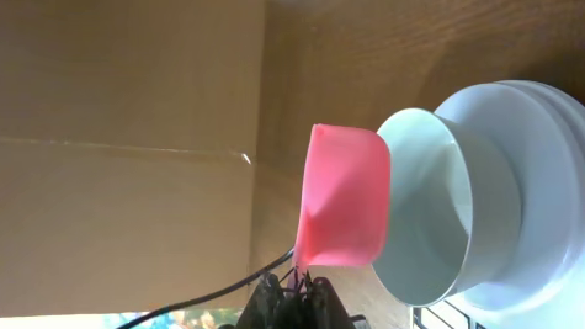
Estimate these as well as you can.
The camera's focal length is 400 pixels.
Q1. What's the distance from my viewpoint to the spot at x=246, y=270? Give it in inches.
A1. About 41.7 in.

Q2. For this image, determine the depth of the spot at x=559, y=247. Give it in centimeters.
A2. About 19.7 cm.

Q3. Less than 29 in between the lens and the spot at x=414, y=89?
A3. Yes.

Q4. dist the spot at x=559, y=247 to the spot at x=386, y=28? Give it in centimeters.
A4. About 31.3 cm.

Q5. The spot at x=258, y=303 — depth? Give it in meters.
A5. About 0.078 m.

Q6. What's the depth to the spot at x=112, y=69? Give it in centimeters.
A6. About 92.0 cm.

